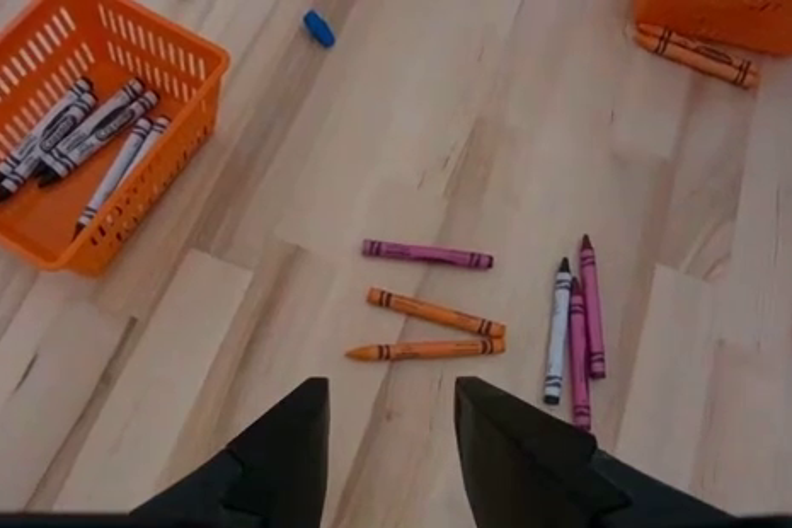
> How much more must the gripper move forward for its fingers to be level with the magenta crayon near 375,247? A rough figure will do.
Roughly 23 centimetres.
> How far left/right, up/down and in/out from the fingertips is the orange tray near 103,41? A rough figure will do.
16 centimetres to the left, 10 centimetres up and 28 centimetres forward.
> how far sideways is the white crayon near 561,304 from the tool tip
A rough figure will do.
11 centimetres to the right.
> What's the spacing between the jaw tips and the orange crayon near 406,305? A rough figure will do.
Roughly 21 centimetres.
> What is the projected distance from the fingertips to the white crayon near 561,304 along the approach direction? A rough figure will do.
I'd say 22 centimetres.
